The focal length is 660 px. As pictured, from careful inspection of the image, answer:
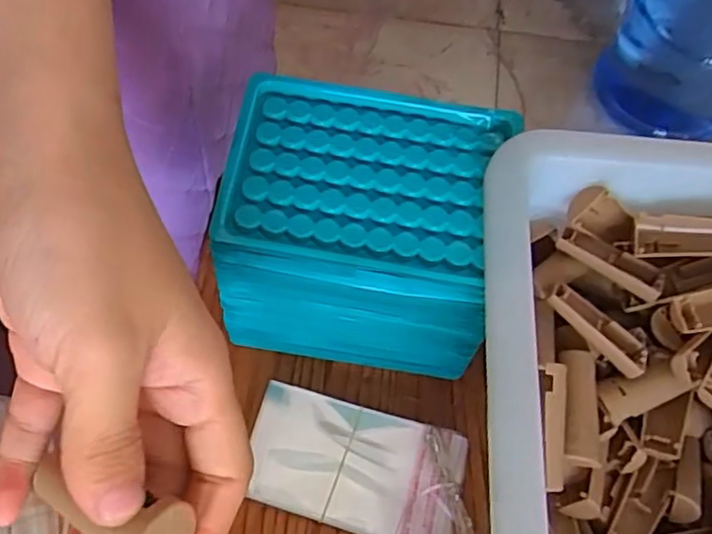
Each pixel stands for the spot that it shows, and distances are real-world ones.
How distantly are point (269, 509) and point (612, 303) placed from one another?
19.7 centimetres

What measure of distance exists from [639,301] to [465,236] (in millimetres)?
91

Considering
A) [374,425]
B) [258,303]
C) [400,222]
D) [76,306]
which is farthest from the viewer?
[374,425]

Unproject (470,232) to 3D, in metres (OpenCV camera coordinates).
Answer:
(0.049, -0.015, 0.288)

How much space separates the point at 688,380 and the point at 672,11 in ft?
2.995

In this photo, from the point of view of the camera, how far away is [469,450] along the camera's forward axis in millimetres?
356

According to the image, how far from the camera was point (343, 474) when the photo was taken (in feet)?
1.118

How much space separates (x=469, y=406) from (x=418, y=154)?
0.144m

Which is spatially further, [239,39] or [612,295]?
[239,39]

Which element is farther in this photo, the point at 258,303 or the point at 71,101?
the point at 258,303

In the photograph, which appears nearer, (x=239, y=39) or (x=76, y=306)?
(x=76, y=306)

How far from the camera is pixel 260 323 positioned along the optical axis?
0.339 metres

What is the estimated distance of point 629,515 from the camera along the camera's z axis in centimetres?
29.6

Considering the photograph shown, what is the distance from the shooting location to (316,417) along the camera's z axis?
353mm

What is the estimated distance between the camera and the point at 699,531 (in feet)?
0.985

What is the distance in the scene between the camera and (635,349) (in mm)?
292

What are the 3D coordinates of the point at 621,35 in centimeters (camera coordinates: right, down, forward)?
(42.0, -36.9, 107.4)

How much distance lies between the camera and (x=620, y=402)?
290 millimetres

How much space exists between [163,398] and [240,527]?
0.581 feet

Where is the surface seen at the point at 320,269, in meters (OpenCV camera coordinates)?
(-0.015, 0.001, 0.282)

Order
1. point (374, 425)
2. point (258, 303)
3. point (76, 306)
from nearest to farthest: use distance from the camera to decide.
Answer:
point (76, 306)
point (258, 303)
point (374, 425)

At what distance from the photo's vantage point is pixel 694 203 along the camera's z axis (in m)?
0.309

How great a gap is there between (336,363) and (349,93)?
147 mm
